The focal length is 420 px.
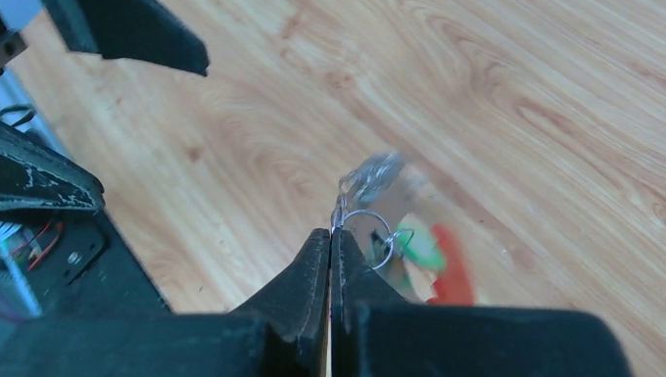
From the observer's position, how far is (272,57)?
0.44 meters

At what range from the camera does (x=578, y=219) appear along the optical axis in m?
0.33

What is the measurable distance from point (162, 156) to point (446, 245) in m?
0.31

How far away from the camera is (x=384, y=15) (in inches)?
16.29

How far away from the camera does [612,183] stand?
0.33 metres

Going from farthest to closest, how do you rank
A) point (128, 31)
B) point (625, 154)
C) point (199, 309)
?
point (199, 309), point (625, 154), point (128, 31)

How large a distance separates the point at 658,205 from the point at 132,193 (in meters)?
0.48

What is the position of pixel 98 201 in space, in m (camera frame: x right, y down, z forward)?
(-0.075, 0.004, 0.133)

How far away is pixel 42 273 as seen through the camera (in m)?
0.45

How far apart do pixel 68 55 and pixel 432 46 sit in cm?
45.1

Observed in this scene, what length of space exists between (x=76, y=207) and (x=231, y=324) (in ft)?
0.41

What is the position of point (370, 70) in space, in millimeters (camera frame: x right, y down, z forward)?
(36, -113, 404)

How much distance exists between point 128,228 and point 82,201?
1.114 feet

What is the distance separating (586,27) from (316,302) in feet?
1.27

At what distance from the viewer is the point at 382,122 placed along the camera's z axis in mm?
389

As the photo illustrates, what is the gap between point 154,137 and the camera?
1.506 ft

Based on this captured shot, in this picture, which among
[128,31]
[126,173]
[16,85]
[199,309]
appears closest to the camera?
[128,31]

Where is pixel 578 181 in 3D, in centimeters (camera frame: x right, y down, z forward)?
(19.5, -0.5, 33.2)

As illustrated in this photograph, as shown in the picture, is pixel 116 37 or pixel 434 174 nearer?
pixel 116 37

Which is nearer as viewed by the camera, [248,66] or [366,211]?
[366,211]

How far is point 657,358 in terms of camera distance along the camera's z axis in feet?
0.96

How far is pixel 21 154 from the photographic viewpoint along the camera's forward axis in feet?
0.40

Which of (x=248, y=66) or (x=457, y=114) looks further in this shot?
(x=248, y=66)
